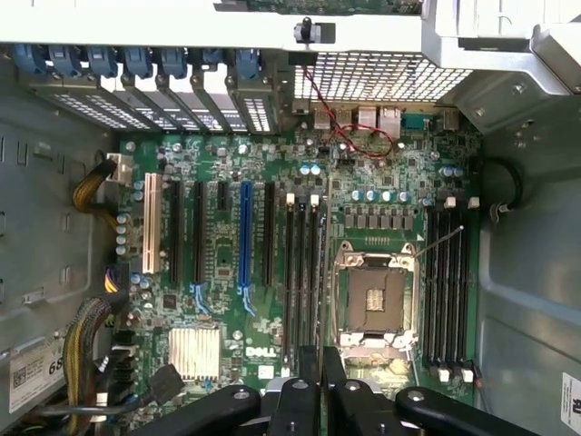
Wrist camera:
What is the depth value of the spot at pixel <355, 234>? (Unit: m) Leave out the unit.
0.32
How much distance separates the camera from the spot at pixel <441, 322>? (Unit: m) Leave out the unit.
0.32
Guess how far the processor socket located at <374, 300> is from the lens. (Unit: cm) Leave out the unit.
32
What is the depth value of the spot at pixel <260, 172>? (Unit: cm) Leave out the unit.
32
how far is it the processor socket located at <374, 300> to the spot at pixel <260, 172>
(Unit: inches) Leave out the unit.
6
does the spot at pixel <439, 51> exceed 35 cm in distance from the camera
nope
